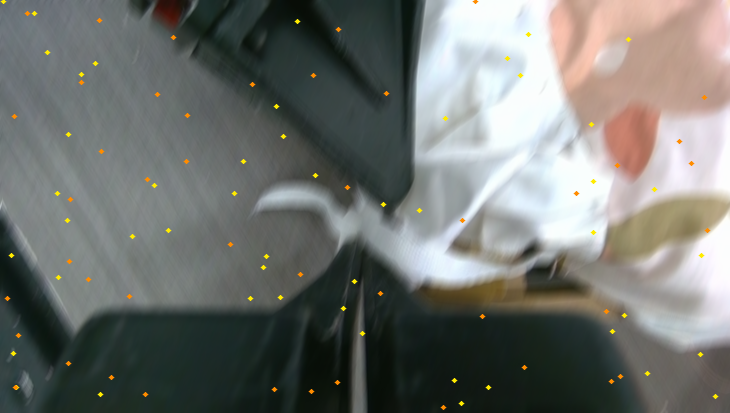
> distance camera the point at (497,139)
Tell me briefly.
Maybe 136 millimetres.
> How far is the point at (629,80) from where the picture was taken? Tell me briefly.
The depth is 132 millimetres.
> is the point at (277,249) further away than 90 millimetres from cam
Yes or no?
Yes
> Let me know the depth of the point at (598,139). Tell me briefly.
121 millimetres, roughly.
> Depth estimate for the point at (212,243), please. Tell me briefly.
It's roughly 192 millimetres from the lens.
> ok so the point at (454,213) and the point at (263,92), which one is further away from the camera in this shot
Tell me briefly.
It would be the point at (454,213).
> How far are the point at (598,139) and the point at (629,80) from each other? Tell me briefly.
That's roughly 31 millimetres.
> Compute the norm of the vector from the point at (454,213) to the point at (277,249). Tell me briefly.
I'd say 123 millimetres.
